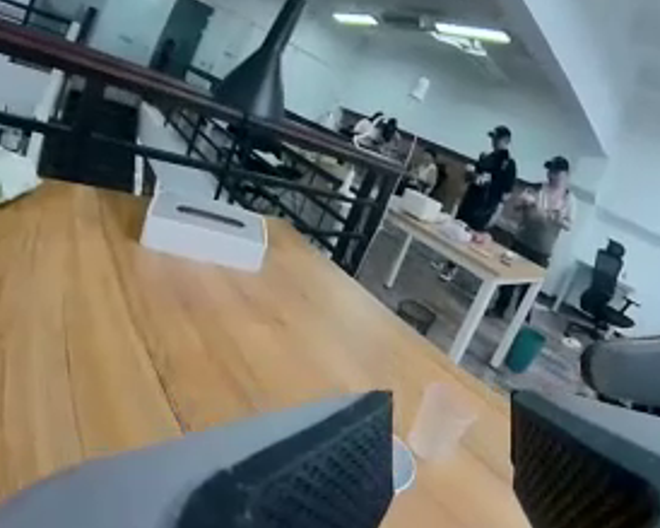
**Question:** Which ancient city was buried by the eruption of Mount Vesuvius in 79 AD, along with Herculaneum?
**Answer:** Pompeii

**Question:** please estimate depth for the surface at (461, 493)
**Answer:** 36.8 centimeters.

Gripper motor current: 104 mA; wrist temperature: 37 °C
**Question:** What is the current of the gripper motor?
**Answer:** The gripper motor current is 104 mA.

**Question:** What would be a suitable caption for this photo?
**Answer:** A gripper reaches over a wooden table in a workspace while people stand in the background.

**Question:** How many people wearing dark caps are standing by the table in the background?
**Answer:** Two people

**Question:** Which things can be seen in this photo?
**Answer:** Wooden table, white box, clear cup, gripper jaws, railing, people, office chair, bins

